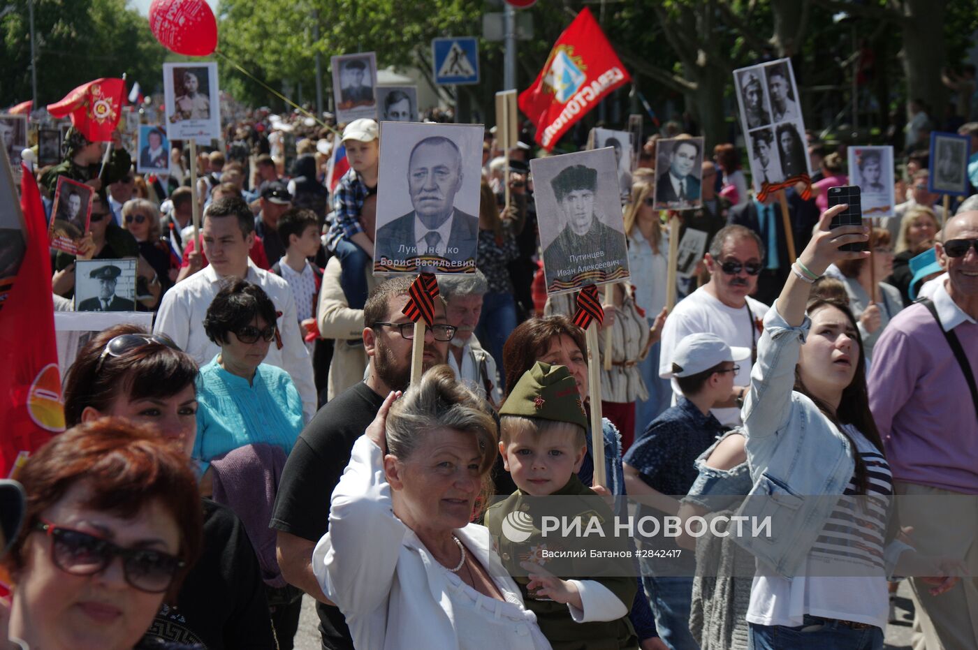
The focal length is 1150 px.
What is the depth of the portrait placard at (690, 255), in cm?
841.4
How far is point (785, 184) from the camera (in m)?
6.891
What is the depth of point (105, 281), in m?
5.734
